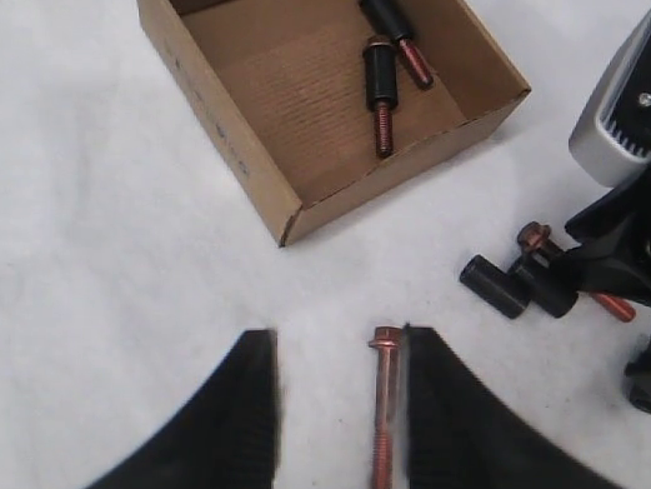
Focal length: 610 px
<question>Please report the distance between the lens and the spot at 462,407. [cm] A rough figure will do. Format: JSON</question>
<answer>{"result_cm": 9}</answer>
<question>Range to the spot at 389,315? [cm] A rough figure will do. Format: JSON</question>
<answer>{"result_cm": 32}</answer>
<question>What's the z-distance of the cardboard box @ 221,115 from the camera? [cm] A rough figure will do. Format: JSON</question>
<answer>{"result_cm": 29}</answer>
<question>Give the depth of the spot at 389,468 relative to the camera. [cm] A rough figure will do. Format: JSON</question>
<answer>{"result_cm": 29}</answer>
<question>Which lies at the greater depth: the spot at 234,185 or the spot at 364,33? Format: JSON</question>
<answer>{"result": "spot at 364,33"}</answer>
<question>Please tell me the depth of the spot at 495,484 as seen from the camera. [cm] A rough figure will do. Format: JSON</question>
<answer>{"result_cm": 7}</answer>
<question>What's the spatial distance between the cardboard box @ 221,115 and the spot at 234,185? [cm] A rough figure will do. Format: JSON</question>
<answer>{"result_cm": 4}</answer>
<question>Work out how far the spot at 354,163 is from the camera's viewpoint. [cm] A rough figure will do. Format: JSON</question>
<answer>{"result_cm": 34}</answer>
